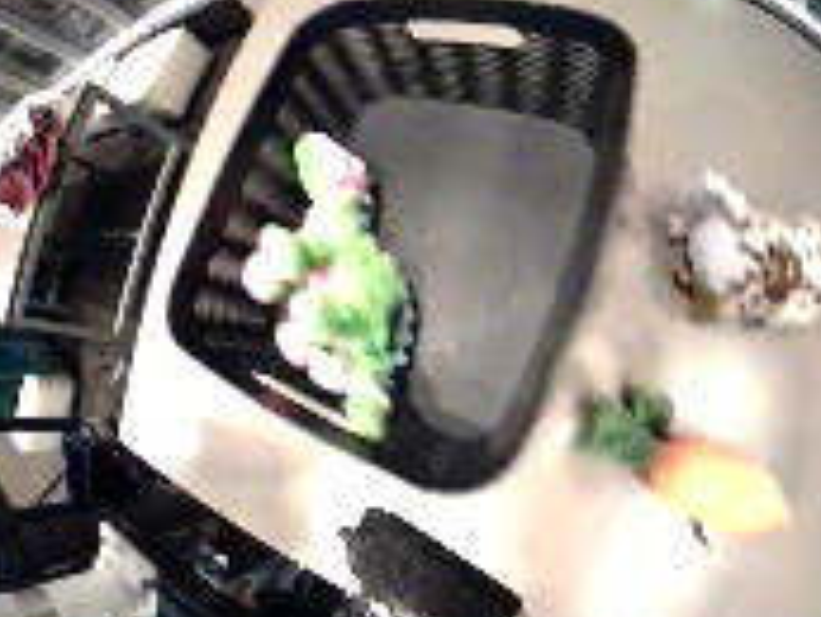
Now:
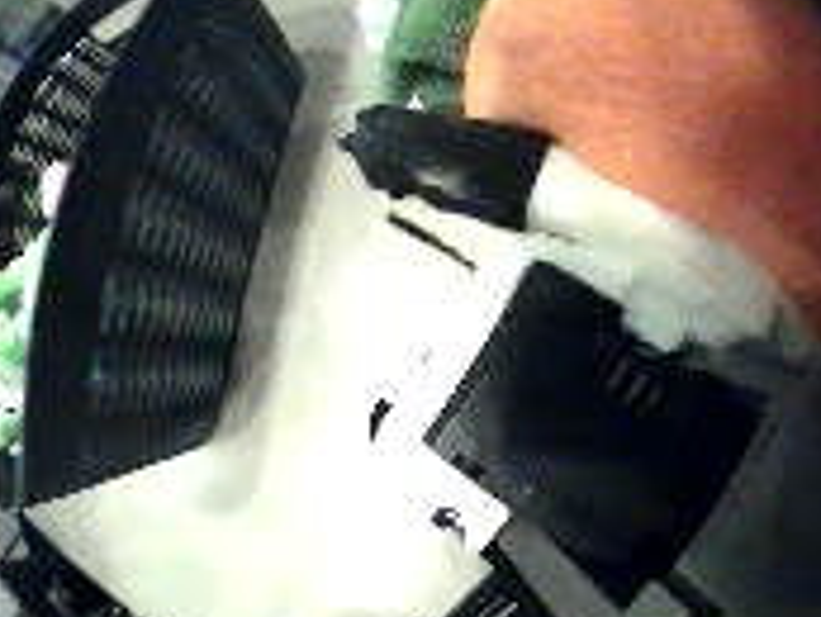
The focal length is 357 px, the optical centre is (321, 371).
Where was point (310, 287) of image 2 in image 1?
[599, 335]
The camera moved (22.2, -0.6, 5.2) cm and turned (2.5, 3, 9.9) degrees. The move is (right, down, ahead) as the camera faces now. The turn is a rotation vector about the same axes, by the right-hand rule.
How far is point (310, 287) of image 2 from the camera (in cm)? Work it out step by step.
Same point in image 1: (599, 335)
Lens distortion: too large to triangulate
Depth ~ 21.8 cm
